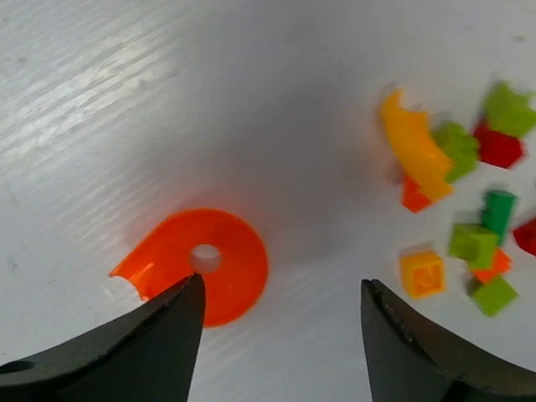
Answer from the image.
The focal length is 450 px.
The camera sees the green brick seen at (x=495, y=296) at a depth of 0.20 metres.
